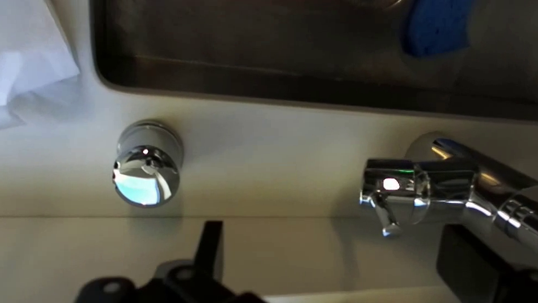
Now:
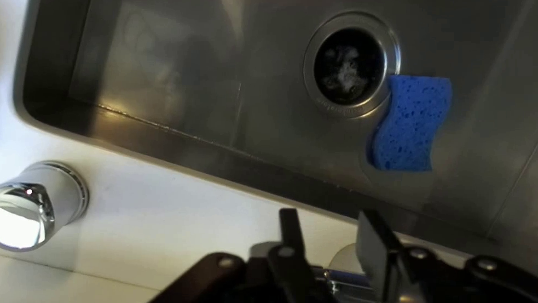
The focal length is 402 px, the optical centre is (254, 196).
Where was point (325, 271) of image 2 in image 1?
[414, 164]
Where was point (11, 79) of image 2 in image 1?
[90, 50]
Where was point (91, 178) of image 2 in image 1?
[180, 127]
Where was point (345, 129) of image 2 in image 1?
[378, 23]
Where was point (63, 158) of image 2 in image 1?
[152, 115]
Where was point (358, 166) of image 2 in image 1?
[396, 59]
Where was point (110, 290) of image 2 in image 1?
hidden
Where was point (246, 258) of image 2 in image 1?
[328, 170]
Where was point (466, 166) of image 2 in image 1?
[503, 33]
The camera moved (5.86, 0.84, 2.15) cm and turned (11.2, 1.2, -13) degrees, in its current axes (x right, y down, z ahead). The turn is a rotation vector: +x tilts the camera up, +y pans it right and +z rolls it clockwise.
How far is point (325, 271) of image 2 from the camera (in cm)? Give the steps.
Match in image 1: (414, 164)
Lens distortion: small
Without the rotation = (414, 164) rotated by (-11.2, -1.2, 13) degrees = (400, 278)
Shift in x = 400 - 325 = 75 px
Pixels from centre = 400 - 254 = 146 px
Depth = (focal length * move right - pixels from centre * move ahead) / shift = (402 * 5.86 - 146 * 2.15) / 75 = (2355.72 - 313.9) / 75 = 2041.82 / 75 = 27.2 cm
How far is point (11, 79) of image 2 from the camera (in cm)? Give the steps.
Match in image 1: (90, 50)
Lens distortion: small
Without the rotation = (90, 50) rotated by (-11.2, -1.2, 13) degrees = (117, 101)
Shift in x = 117 - 11 = 106 px
Pixels from centre = 117 - 254 = -137 px
Depth = (focal length * move right - pixels from centre * move ahead) / shift = (402 * 5.86 - (-137) * 2.15) / 106 = (2355.72 - (-294.55)) / 106 = 2650.27 / 106 = 25.0 cm
